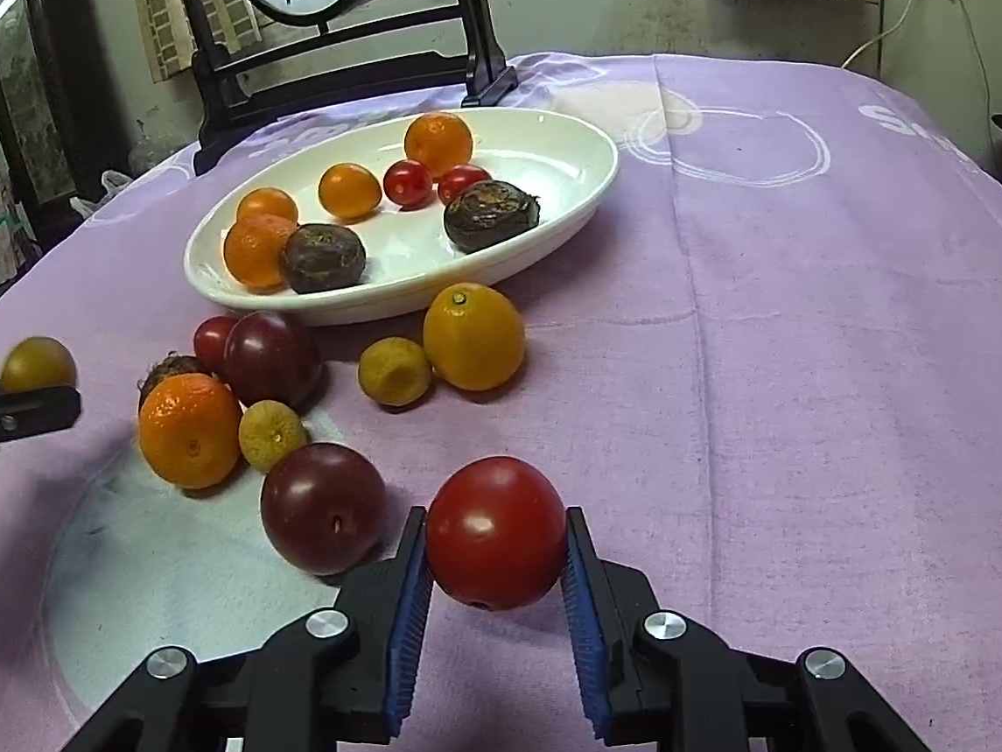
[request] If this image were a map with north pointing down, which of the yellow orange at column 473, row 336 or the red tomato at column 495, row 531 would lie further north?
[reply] the red tomato
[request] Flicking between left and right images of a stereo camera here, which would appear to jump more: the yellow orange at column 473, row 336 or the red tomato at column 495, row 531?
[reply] the red tomato
